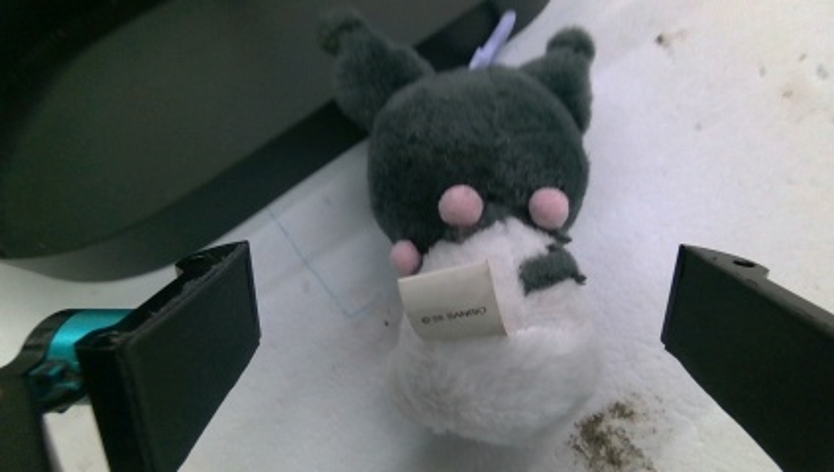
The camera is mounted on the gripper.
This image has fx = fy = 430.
Input: Using the usual image convention with the origin at the top-left corner, which has a greater row index: the paper tag at (449,303) or the grey plush toy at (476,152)? Answer in JSON.
Output: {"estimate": "the paper tag"}
Input: Sweeping a ruler's edge top-to-bottom across the picture, which object does it meet first, the paper tag at (449,303) or the grey plush toy? Answer in JSON.
Output: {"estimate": "the grey plush toy"}
